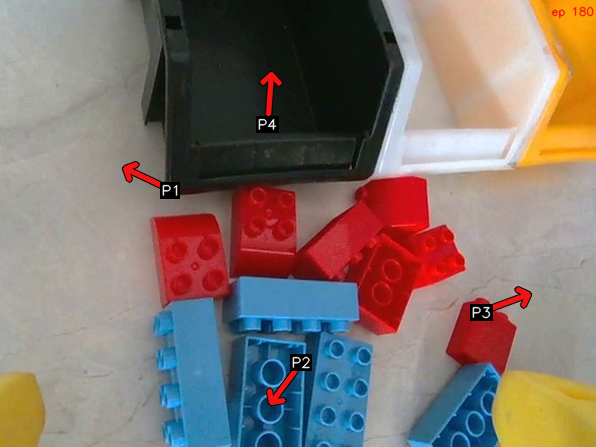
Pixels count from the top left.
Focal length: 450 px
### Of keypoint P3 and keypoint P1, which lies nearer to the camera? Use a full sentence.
Comparing how far keypoint P3 and keypoint P1 are from the camera, the nearer is keypoint P1.

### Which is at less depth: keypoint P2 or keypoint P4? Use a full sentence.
Between keypoint P2 and keypoint P4, the one more in the foreground is keypoint P2.

